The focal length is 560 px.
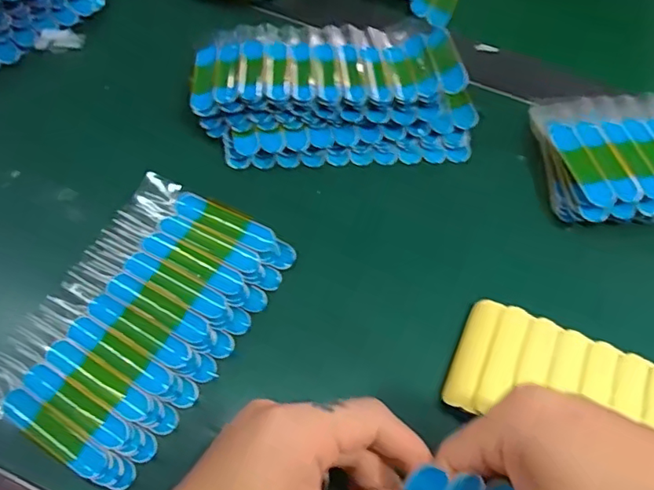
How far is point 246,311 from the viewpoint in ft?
0.97

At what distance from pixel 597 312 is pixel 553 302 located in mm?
27

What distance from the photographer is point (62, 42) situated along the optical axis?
0.39 meters

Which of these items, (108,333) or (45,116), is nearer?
(108,333)

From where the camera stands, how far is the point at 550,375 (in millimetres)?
280

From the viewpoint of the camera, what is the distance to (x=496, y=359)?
0.28 meters

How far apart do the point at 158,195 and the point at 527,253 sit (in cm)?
24.5

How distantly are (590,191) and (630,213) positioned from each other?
0.086ft

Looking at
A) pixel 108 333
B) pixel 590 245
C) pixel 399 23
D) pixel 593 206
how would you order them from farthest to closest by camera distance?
pixel 399 23
pixel 590 245
pixel 593 206
pixel 108 333

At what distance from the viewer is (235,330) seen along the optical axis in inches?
11.46

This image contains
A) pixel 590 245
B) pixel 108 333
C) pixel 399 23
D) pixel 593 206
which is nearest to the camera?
pixel 108 333

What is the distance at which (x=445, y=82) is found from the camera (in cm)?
35.6

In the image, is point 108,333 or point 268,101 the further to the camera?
point 268,101

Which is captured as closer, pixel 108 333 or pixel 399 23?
pixel 108 333

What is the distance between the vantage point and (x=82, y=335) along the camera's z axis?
0.897 ft

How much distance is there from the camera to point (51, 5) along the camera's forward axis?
40.1 cm

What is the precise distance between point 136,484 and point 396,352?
0.20m

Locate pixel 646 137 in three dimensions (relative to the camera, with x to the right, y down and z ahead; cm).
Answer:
(19.0, -6.2, 35.7)

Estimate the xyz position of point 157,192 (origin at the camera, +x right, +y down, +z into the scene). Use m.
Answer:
(-0.102, -0.030, 0.330)

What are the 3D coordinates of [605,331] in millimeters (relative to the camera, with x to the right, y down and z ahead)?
(180, 59, 372)

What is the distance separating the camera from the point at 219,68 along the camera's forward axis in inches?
14.60

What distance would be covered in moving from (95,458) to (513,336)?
0.700 feet

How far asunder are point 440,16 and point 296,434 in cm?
36.0
